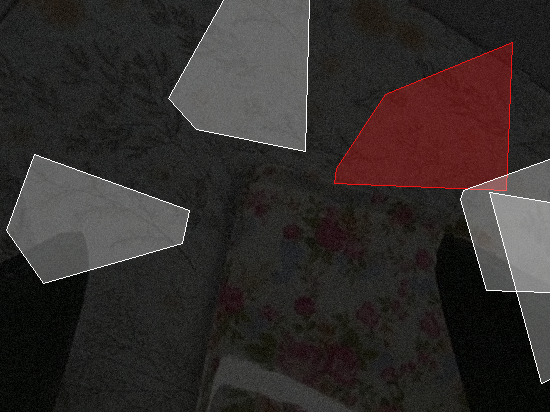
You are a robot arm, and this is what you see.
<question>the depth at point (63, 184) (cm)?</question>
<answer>~40.5 cm</answer>
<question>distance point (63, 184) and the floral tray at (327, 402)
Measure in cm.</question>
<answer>~23.4 cm</answer>
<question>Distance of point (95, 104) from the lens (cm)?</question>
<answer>~42.5 cm</answer>
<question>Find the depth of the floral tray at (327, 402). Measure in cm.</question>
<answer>~42.3 cm</answer>
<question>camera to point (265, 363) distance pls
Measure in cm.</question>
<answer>~41.6 cm</answer>
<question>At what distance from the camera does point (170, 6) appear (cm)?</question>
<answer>~46.2 cm</answer>
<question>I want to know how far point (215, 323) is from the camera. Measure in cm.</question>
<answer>~39.9 cm</answer>
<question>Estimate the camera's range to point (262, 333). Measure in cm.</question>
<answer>~42.0 cm</answer>
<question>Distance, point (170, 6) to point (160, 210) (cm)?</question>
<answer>~16.4 cm</answer>
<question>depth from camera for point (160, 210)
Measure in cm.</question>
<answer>~42.1 cm</answer>
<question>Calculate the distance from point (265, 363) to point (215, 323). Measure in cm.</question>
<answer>~4.8 cm</answer>
